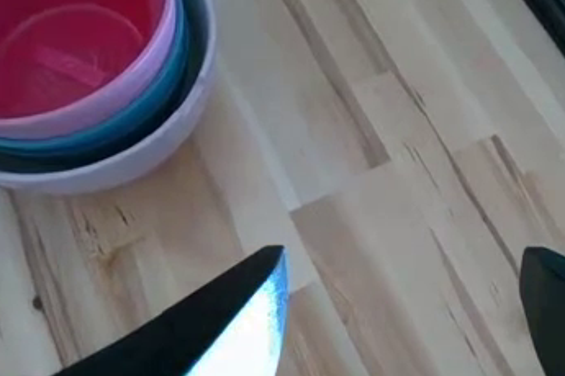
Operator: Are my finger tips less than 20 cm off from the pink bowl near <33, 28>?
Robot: no
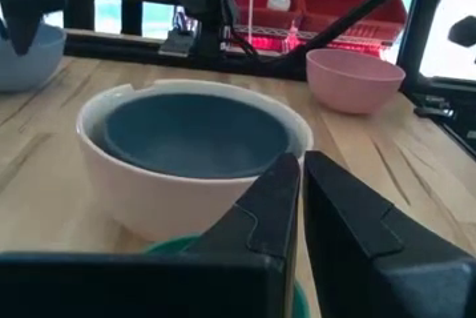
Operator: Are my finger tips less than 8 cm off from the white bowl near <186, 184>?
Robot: no
